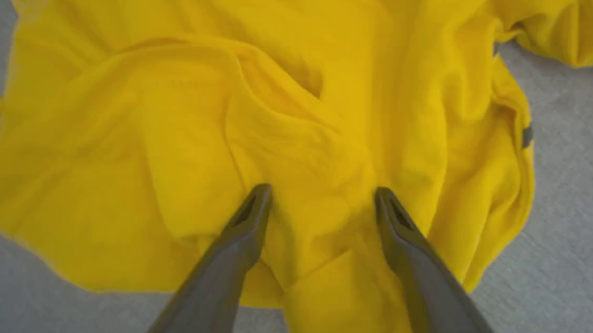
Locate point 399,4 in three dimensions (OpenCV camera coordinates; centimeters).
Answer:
(4.3, -6.7, 10.3)

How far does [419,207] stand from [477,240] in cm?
2.5

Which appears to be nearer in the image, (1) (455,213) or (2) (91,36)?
(1) (455,213)

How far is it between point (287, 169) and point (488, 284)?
0.314 feet

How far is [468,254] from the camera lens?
91 mm

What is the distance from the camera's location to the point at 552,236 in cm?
10.1

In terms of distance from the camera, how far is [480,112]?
0.095 metres

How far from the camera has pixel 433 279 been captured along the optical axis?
6.4 centimetres

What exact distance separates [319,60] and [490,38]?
0.068 meters

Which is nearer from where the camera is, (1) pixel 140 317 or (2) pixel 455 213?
(2) pixel 455 213

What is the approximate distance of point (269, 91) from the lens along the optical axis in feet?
0.334

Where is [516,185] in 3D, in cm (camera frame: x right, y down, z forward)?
(8.5, 0.7, 9.4)

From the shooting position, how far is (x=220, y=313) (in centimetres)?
6.3

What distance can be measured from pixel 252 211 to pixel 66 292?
0.106 meters

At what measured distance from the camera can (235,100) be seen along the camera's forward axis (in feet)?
0.339

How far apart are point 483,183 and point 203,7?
13.5 cm

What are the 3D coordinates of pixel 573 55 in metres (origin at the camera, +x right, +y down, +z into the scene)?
(0.111, -0.045, 0.092)

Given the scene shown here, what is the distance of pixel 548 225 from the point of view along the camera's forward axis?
0.333ft

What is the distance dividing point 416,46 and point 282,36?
53 mm

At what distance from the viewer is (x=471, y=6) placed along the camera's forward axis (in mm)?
95
